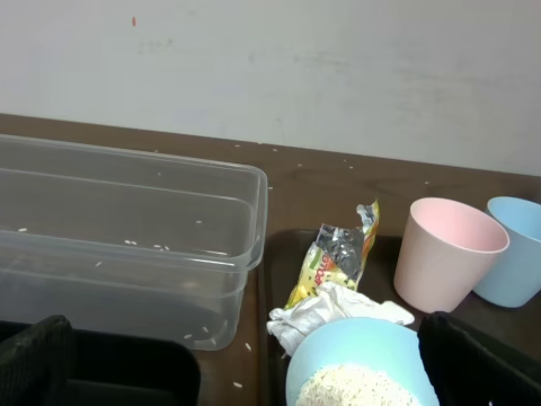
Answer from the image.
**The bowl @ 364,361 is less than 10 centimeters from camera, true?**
No.

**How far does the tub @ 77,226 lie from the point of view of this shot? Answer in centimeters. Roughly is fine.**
Approx. 35 centimeters.

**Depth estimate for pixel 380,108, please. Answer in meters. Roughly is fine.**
Approx. 0.58 meters.

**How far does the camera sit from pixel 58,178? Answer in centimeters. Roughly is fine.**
Approx. 33 centimeters.

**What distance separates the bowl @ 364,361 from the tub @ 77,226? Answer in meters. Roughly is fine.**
Approx. 0.29 meters.

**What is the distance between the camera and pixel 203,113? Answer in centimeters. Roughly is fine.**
Approx. 59 centimeters.

